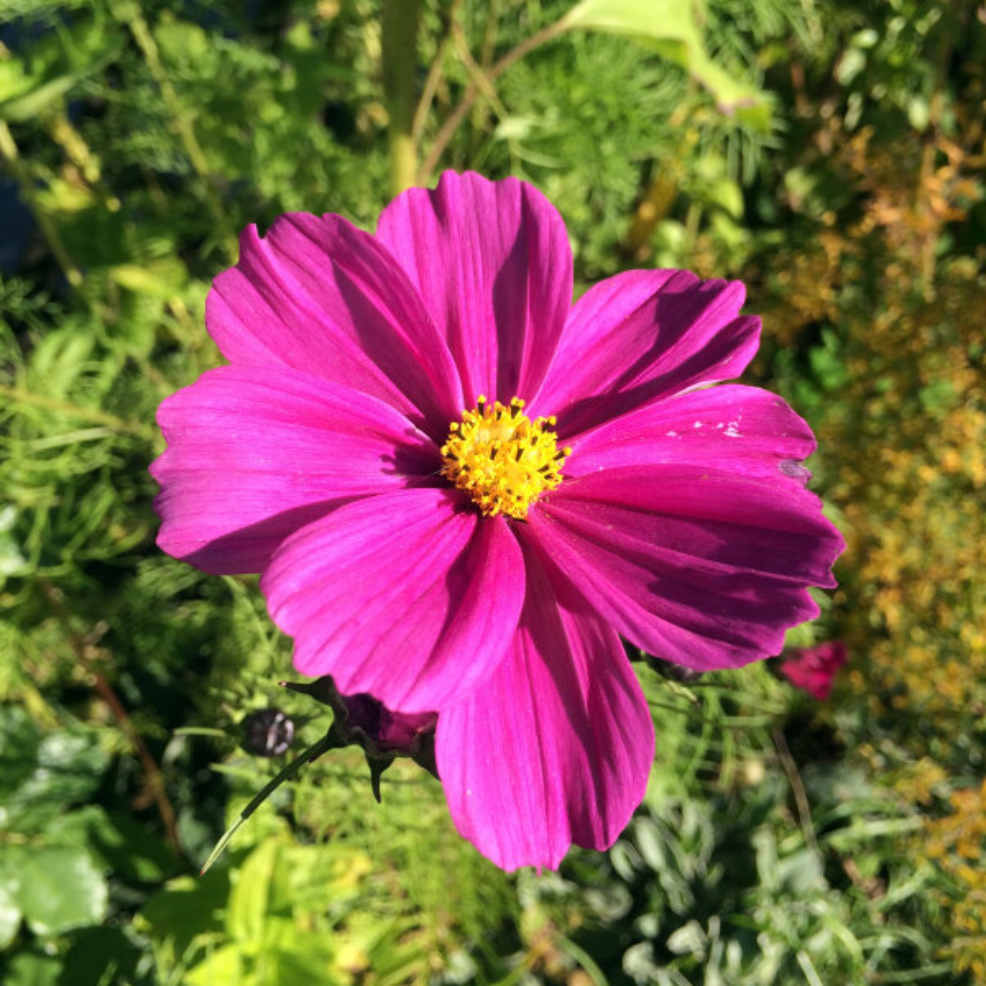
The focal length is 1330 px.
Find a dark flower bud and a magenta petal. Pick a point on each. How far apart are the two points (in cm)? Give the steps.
Dark flower bud: pixel (375, 728), depth ≈ 14.3 cm
Magenta petal: pixel (548, 740), depth ≈ 14.1 cm
Difference in the image plane ≈ 1.8 cm
Depth difference = 14.3 − 14.1 = 0.2 cm
Distance = √(difference in the image plane² + depth difference²) = √(1.8² + 0.2²) = 1.8 cm
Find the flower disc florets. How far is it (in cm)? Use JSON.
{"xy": [503, 457], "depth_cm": 15.8}
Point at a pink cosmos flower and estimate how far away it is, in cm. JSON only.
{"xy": [493, 488], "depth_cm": 15.9}
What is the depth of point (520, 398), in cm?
16.9
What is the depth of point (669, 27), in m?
0.217
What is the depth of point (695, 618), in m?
0.142
